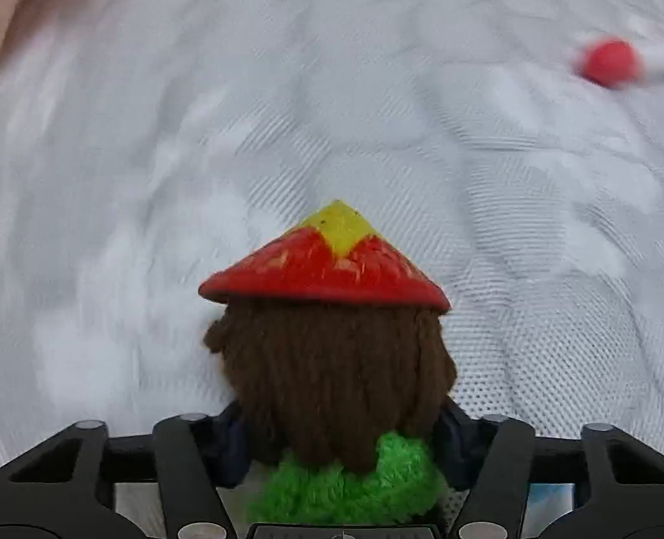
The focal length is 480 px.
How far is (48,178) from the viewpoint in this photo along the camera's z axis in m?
0.209

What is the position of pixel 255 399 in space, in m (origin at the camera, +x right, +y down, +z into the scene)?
(-0.019, 0.031, 0.112)

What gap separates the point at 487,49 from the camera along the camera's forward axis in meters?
0.275

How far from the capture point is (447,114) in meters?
0.241

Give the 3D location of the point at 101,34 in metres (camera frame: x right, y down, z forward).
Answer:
(-0.157, -0.159, 0.268)

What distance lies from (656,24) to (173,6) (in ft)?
1.408

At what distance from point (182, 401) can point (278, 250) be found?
7.7 cm

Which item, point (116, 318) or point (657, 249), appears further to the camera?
point (657, 249)

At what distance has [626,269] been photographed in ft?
0.661

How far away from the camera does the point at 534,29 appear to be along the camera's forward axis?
29.5cm

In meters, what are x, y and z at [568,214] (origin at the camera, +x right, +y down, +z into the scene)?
(0.117, -0.028, 0.214)

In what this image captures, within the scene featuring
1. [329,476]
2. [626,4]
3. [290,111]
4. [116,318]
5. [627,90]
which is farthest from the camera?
[626,4]

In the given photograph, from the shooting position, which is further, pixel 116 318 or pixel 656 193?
pixel 656 193

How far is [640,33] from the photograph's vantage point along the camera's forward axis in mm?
321

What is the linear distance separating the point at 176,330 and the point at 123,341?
22 millimetres

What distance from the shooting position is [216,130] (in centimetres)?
22.6

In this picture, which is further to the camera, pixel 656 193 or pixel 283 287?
pixel 656 193

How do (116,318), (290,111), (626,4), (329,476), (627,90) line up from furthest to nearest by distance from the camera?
(626,4), (627,90), (290,111), (116,318), (329,476)

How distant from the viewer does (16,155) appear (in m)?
0.215

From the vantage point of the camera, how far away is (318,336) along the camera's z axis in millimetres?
113

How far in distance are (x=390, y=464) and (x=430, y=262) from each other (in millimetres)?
106

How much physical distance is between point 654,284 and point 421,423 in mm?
166

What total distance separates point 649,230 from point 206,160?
0.230m
